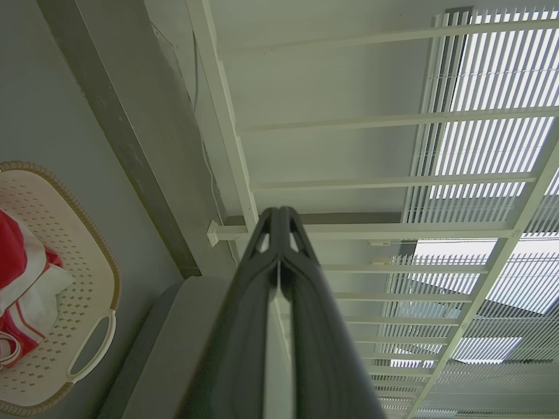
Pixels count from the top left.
the basket at pixel (82, 279) depth estimate = 45.7 cm
depth of pixel (2, 201) = 34.5 cm
distance from camera to pixel (312, 145) = 102.9 cm
farther from camera (pixel (174, 235) vs pixel (549, 230)) = pixel (549, 230)
